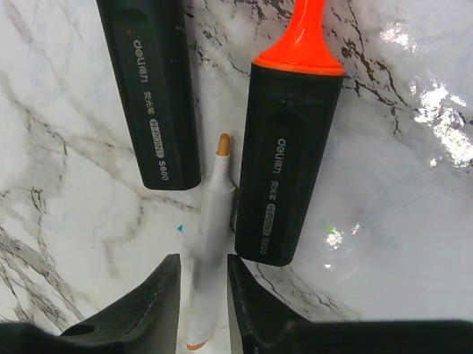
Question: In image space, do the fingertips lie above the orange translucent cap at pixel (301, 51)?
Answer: no

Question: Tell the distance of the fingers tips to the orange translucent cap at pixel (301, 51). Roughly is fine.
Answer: 9 cm

